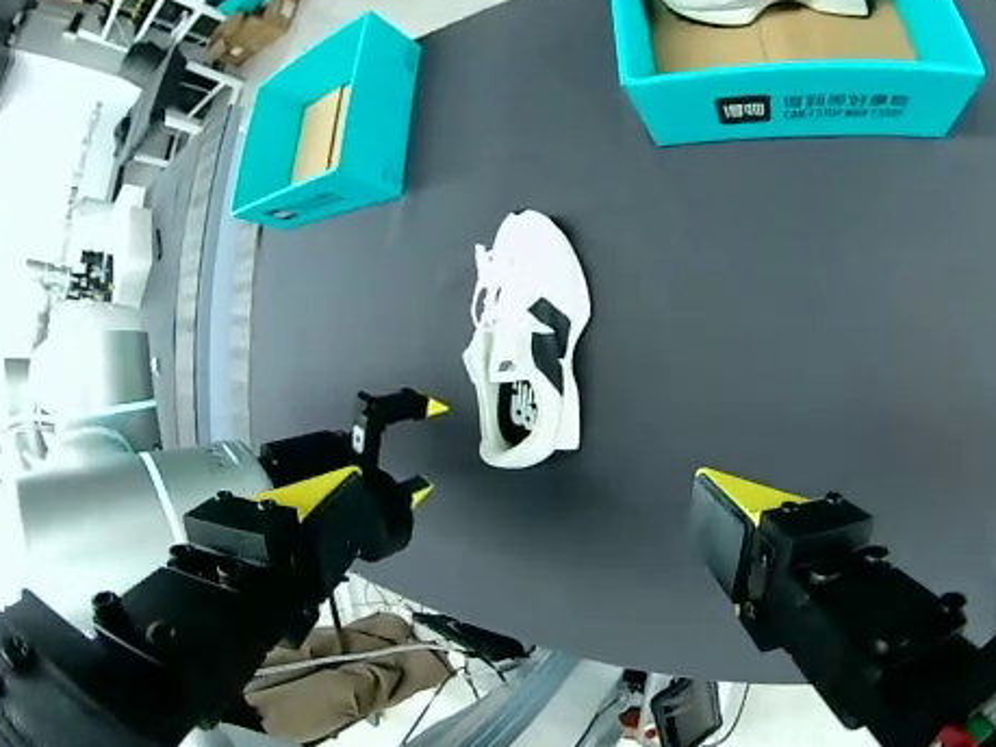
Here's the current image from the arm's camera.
Question: In this photo, which edge of the teal shoebox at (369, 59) faces toward the shoe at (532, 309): left or right?
Answer: right

Question: If the image were rotated by 180 degrees, would the teal shoebox lie to the right or left of the shoe?
Answer: right

Question: If a pan meant to centre the box at (244, 35) went the right way but far too far, which edge of the view would the box at (244, 35) drift toward, right or left?
Answer: right

Question: To drag a selection box from the center of the teal shoebox to the center of the shoe in top-origin pixel coordinates, would the y displacement be negative or positive?
Answer: positive

